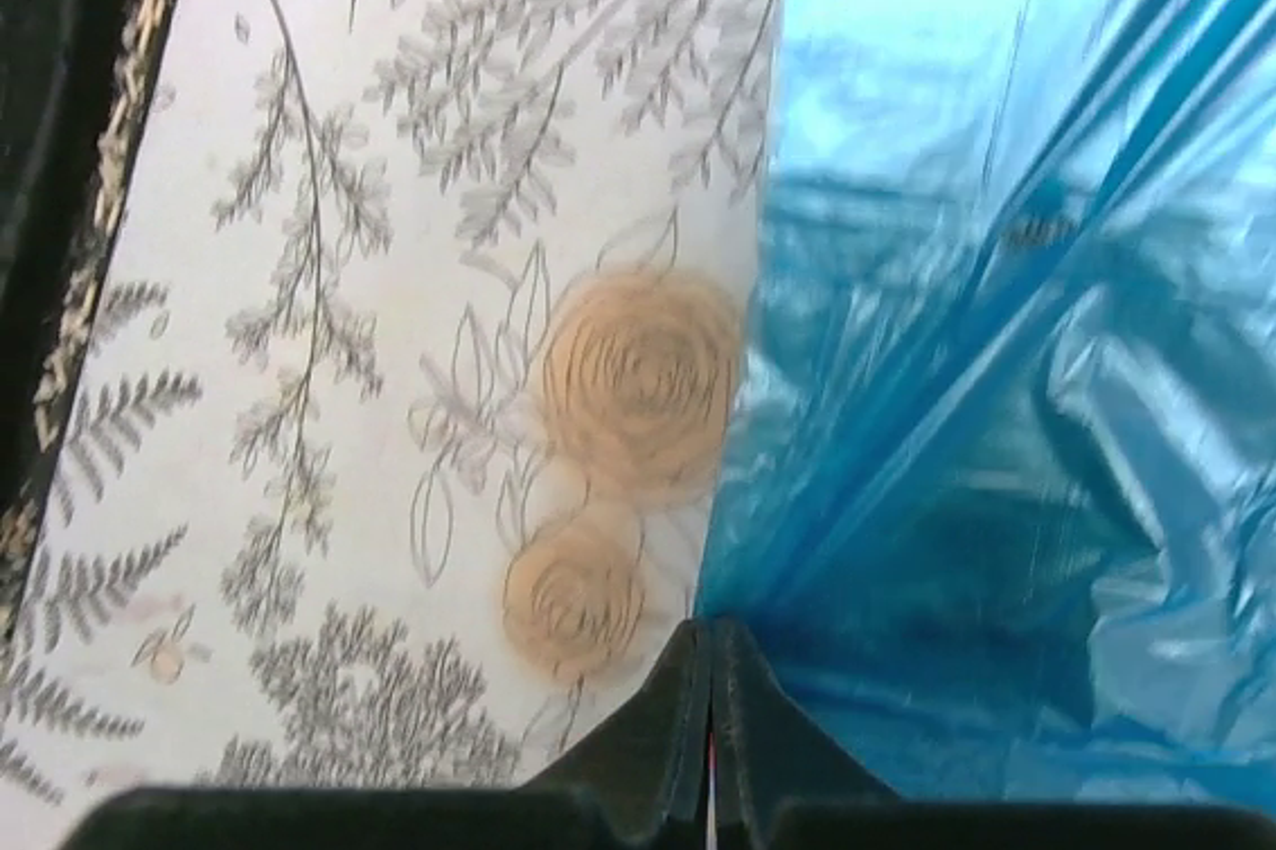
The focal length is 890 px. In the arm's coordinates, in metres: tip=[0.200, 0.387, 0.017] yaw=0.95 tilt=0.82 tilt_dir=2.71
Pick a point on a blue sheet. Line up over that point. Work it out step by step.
Blue sheet: pixel (1074, 521)
Going straight down, the gripper lands at: (716, 638)
Error right in the picture ≈ 0.056 m
Error up in the picture ≈ 0.022 m
Picture right, in the arm's axes = (cos(yaw), sin(yaw)) = (cos(0.95), sin(0.95)) = (0.582, 0.813)
Picture up, in the arm's axes = (-sin(yaw), cos(yaw)) = (-0.813, 0.582)
Move = error right × picture right + error up × picture up = 0.056 × (0.582, 0.813) + 0.022 × (-0.813, 0.582) = (0.015, 0.058) m
Goal = tip + move = (0.200, 0.387) + (0.015, 0.058) = (0.215, 0.445) m
Length of the move = √(0.015² + 0.058²) = 0.060 m
Lined up before moving (within 0.02 m)? 0.060 ≥ 0.02, so no
